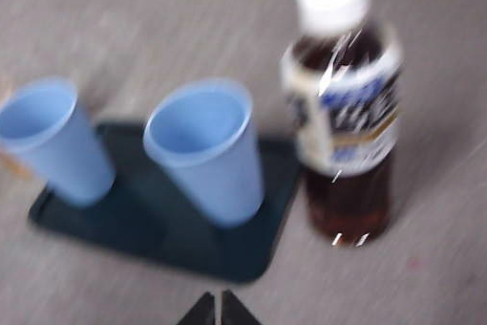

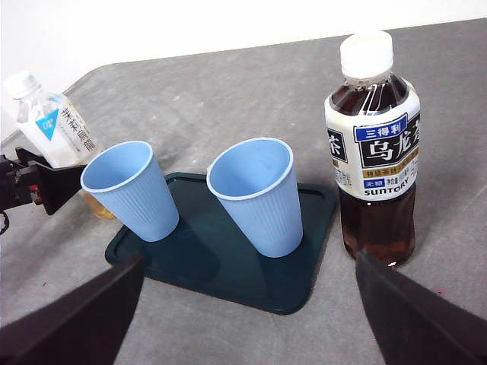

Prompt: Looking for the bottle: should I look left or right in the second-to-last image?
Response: right

